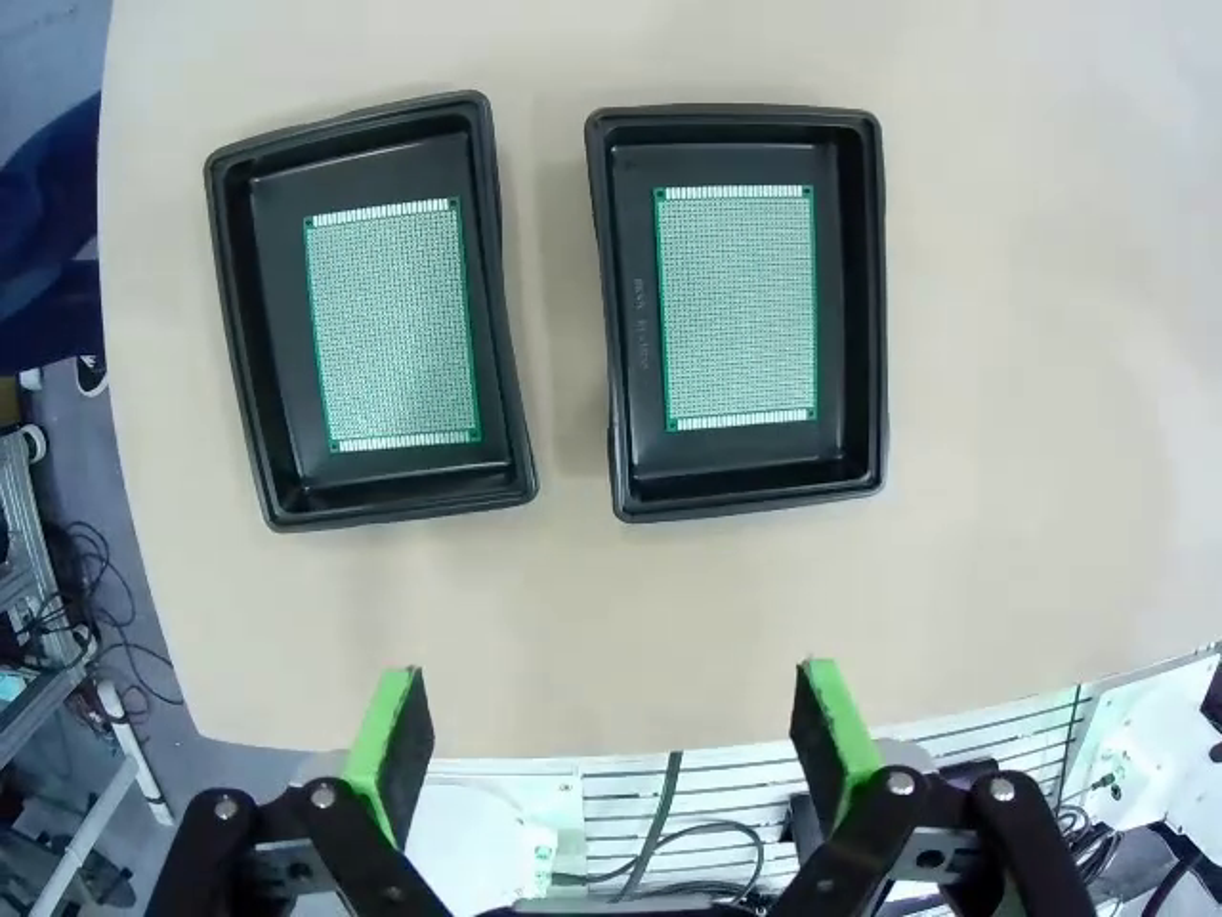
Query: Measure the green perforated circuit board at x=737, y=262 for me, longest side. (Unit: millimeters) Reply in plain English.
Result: Roughly 120 millimeters at its longest.
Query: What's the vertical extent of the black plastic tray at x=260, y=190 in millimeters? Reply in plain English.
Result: It stands 30 millimeters high.
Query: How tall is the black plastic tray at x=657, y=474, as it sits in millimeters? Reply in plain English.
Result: It stands 31 millimeters high.
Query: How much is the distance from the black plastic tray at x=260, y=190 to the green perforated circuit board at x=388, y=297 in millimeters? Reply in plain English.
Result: approx 89 millimeters
